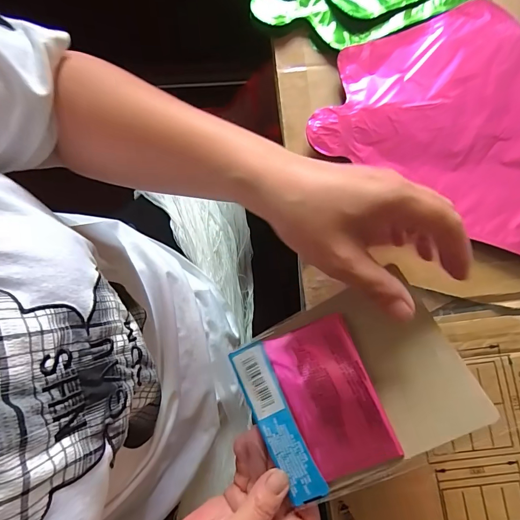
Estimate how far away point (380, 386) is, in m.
0.238
